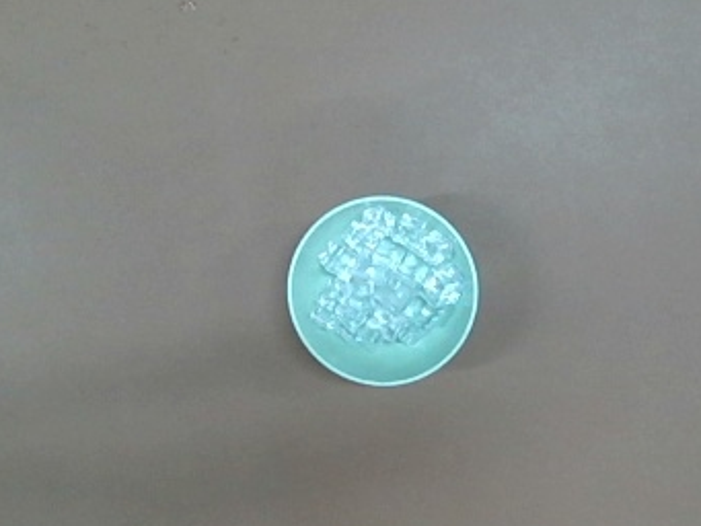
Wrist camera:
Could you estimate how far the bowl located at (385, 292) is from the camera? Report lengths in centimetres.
Around 58.6 centimetres.
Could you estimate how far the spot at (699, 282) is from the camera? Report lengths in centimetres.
Around 58.0 centimetres.
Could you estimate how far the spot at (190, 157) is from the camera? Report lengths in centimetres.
Around 62.7 centimetres.
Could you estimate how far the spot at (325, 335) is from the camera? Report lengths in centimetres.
Around 58.9 centimetres.
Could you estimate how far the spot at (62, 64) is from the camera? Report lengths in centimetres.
Around 63.5 centimetres.
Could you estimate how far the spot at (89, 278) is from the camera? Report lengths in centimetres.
Around 64.5 centimetres.
